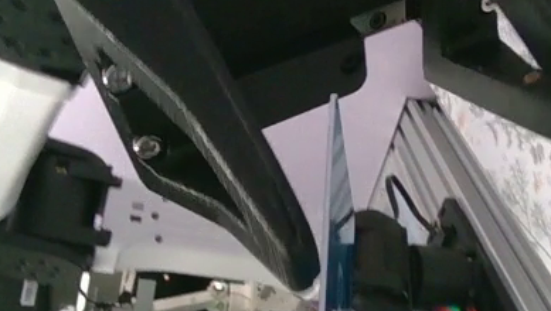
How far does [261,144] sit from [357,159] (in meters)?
0.77

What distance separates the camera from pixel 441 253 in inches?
21.82

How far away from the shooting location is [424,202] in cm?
71.3

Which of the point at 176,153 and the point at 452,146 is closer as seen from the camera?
the point at 176,153

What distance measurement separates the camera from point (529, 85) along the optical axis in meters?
0.13

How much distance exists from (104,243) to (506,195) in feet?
1.15

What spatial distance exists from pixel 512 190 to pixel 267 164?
0.48 m

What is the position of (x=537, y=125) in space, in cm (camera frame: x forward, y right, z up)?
(13.2, 5.9, 0.7)

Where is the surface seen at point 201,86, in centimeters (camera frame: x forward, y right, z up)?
(10.9, -1.3, 1.2)

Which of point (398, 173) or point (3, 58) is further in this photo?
point (398, 173)

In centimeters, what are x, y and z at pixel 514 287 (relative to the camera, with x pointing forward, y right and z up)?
(50.6, 20.5, -11.3)

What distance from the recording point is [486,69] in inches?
5.88

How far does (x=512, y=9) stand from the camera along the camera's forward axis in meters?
0.12

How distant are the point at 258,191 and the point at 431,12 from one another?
0.09m

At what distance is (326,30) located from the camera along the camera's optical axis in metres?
0.17

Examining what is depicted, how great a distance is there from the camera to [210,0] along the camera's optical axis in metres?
0.16

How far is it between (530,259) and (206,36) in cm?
45.3

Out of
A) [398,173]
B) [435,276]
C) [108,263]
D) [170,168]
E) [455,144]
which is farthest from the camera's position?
[398,173]

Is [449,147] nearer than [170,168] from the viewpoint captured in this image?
No

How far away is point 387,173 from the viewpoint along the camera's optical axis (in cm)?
85.2

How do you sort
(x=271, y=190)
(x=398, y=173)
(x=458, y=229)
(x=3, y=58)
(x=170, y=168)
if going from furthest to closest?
(x=398, y=173), (x=458, y=229), (x=3, y=58), (x=170, y=168), (x=271, y=190)

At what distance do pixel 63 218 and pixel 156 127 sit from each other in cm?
33.4

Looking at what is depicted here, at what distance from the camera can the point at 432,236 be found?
65.4cm
